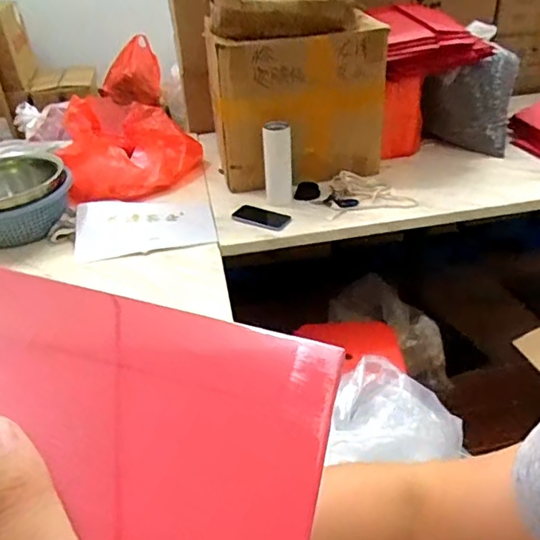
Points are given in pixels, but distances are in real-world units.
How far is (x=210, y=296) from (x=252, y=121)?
20.04 inches

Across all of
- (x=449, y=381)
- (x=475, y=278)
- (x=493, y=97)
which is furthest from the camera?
(x=475, y=278)

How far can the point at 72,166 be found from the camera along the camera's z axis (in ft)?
4.559

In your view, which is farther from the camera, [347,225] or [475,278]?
[475,278]

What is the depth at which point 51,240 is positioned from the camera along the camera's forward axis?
128.6 centimetres

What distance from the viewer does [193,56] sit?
164.4 centimetres

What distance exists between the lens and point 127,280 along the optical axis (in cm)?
115.2

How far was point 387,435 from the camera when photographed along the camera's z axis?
685 millimetres

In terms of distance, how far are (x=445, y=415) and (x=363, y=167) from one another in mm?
793

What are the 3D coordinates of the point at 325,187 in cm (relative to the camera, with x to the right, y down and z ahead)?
(14.7, -22.0, 141.9)

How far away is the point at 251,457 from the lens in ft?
0.490

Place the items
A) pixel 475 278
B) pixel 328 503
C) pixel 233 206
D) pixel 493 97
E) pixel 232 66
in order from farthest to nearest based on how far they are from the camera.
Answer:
pixel 475 278
pixel 493 97
pixel 233 206
pixel 232 66
pixel 328 503

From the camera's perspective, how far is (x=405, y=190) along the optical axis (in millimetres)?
1399

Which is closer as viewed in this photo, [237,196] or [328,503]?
[328,503]

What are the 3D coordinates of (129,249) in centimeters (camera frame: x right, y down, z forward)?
(-33.4, -4.9, 127.3)

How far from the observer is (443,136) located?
5.172 ft

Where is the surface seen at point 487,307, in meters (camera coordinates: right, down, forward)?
(0.767, 0.133, 1.885)

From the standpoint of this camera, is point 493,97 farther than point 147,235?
Yes

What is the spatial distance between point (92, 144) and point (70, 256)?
0.315 metres

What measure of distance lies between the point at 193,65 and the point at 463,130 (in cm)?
84.5

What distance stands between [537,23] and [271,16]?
1285mm

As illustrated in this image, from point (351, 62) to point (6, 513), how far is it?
131.0cm

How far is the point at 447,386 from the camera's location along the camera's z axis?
166.6 centimetres
